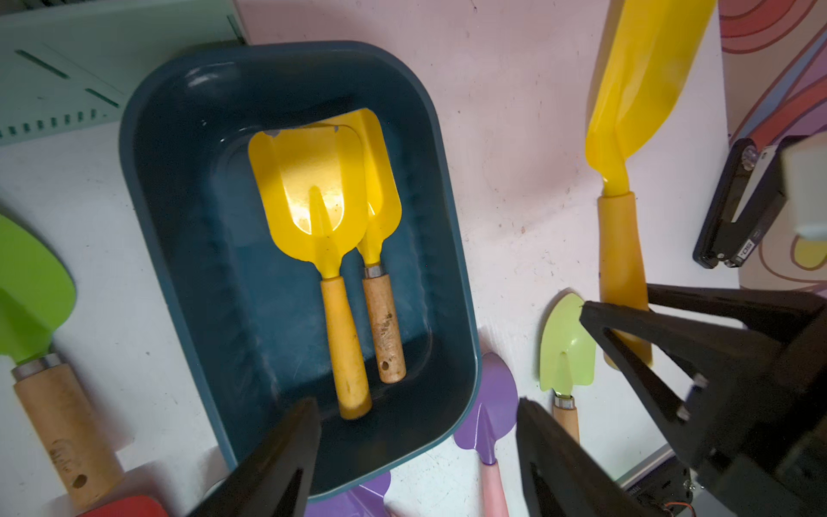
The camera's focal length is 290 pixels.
Suppose a person claims the lime-green shovel at (567,343) is farther from the lens than the yellow shovel at (308,167). Is that person wrong or right?
A. right B. wrong

A. right

Which way would a fan aimed from the lime-green shovel at (567,343) at the yellow shovel at (308,167) push the air, left or right as seen by the camera?
A. right B. left

B. left

Would pushing the yellow shovel at (308,167) to the left, as seen from the camera, move it toward the lime-green shovel at (567,343)?
A. yes B. no

B. no

